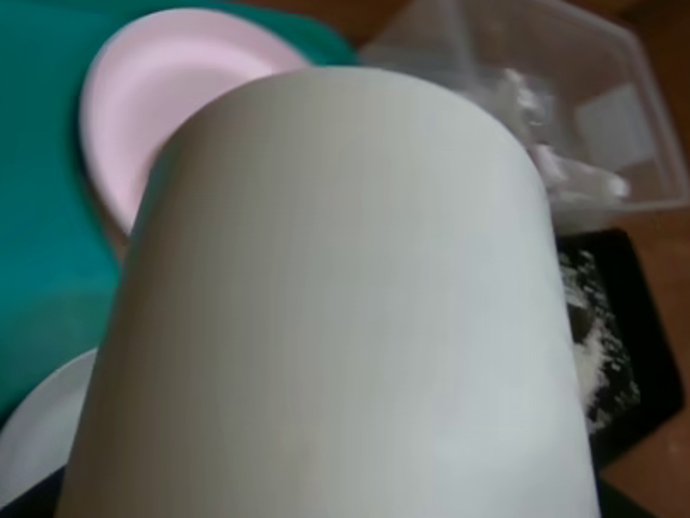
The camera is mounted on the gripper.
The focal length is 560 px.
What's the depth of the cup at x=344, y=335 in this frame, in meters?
about 0.060m
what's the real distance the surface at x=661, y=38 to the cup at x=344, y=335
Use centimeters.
about 103.9cm
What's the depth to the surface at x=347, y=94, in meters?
about 0.078m
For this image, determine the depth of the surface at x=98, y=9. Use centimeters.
about 31.7cm
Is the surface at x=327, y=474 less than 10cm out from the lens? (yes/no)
yes
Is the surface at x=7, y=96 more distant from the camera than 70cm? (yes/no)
no
